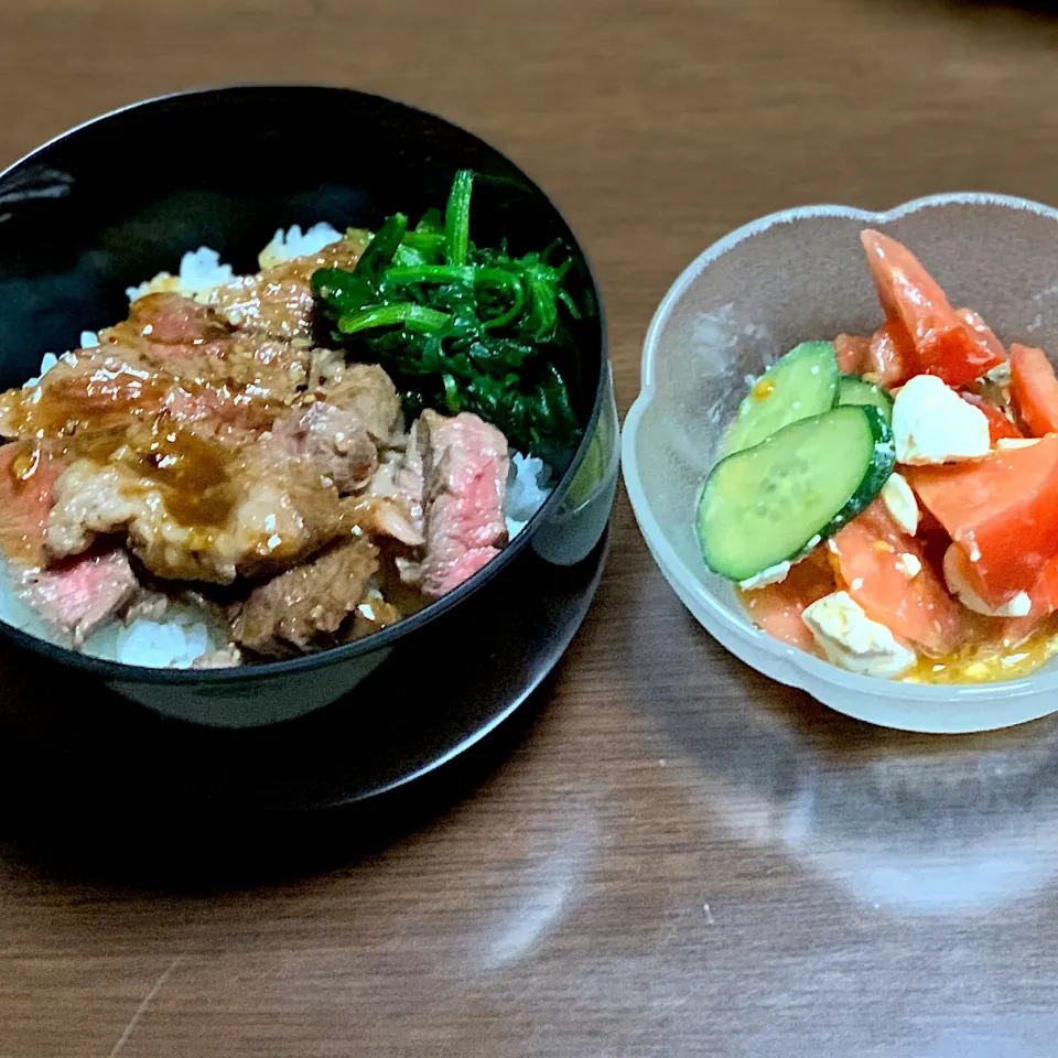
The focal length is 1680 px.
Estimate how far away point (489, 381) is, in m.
0.343
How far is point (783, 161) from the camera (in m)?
0.432
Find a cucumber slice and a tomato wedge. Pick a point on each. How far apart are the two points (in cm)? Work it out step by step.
Cucumber slice: pixel (791, 489), depth ≈ 33.2 cm
Tomato wedge: pixel (926, 315), depth ≈ 34.8 cm
Gap in the image plane ≈ 4.7 cm
Depth gap = 34.8 − 33.2 = 1.6 cm
Straight-line distance = √(gap in the image plane² + depth gap²) = √(4.7² + 1.6²) = 5.0 cm
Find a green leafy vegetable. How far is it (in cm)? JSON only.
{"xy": [462, 324], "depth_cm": 34.5}
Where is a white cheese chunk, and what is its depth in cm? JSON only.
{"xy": [855, 637], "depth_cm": 31.7}
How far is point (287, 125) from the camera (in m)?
0.378
